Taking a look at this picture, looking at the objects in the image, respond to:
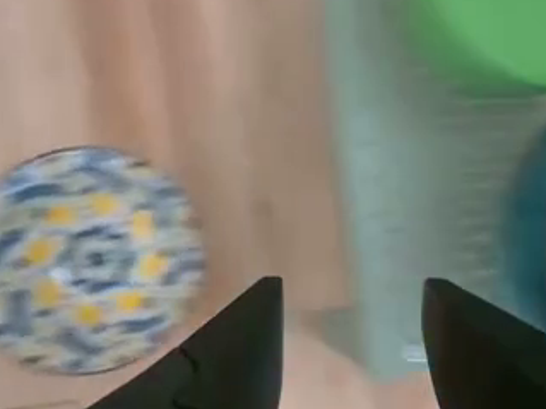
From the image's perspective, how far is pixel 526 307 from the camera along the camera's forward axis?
0.213 metres

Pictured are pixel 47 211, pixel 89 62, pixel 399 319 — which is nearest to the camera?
pixel 399 319

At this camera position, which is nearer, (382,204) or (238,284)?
(382,204)

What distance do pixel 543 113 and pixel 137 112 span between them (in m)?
0.244

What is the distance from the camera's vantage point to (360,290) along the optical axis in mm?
242

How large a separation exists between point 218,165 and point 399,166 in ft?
0.509

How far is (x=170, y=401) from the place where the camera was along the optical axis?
62 mm

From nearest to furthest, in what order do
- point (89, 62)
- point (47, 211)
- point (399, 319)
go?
point (399, 319)
point (47, 211)
point (89, 62)

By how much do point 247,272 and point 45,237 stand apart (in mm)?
126

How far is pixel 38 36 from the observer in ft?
1.195

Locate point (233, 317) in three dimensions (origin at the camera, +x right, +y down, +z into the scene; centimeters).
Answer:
(-0.6, 1.8, 8.8)

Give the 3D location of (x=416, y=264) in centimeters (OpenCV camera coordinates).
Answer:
(6.5, 2.7, 24.7)

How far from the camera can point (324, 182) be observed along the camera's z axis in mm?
387

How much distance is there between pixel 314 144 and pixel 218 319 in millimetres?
309

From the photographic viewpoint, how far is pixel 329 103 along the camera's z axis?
393 mm

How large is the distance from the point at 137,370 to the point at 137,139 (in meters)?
0.147

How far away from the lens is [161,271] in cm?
34.2

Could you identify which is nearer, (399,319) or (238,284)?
(399,319)

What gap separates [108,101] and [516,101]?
0.247 m

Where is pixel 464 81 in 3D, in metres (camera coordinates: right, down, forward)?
(0.085, -0.054, 0.242)

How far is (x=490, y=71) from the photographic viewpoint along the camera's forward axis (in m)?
0.222

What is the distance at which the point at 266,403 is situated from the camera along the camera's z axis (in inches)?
3.38

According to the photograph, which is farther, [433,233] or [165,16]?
[165,16]
